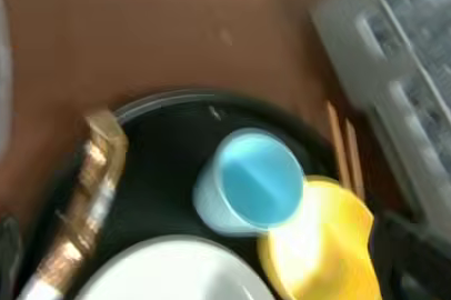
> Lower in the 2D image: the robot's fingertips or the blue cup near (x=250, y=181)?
the robot's fingertips
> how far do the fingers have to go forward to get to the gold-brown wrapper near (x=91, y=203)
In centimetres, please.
15.3
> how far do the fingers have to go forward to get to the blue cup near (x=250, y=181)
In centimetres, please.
20.2
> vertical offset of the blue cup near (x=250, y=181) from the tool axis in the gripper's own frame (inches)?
down 5.6
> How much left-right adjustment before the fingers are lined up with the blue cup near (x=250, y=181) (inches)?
right 1.9
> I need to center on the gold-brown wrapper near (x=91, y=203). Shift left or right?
left
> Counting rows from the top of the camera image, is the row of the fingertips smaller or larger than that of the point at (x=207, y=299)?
smaller
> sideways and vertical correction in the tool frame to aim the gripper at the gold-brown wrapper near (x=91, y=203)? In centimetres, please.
left 8.5, down 12.6
